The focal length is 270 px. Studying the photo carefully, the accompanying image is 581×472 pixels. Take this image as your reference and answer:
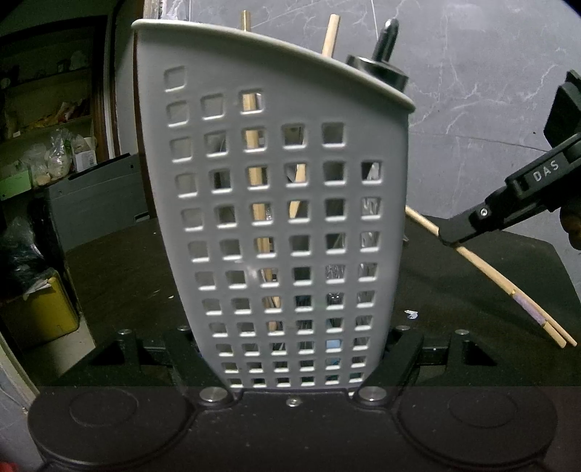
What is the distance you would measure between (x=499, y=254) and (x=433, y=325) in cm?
20.2

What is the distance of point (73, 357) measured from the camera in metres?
1.019

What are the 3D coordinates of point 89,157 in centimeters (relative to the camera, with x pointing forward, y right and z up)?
(140.8, -143.6, 66.0)

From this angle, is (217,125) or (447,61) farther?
(447,61)

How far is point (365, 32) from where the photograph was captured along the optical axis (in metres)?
0.378

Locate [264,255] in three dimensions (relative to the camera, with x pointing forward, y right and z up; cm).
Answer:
(7.4, -0.9, -0.1)

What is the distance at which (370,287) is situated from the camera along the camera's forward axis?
75 mm

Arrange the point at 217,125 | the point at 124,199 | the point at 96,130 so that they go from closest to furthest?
the point at 217,125, the point at 124,199, the point at 96,130

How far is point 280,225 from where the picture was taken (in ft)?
0.235

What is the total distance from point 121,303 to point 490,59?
24.37 inches

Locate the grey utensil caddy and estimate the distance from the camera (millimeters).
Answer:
(280, 217), 71 millimeters

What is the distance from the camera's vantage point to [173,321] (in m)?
0.207

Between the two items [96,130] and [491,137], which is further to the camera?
[96,130]

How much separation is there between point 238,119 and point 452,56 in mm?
473

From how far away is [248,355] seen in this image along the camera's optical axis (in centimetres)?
8.4

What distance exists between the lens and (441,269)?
0.265 metres

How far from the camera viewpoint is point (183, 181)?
0.212ft

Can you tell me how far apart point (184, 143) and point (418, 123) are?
46.2 centimetres
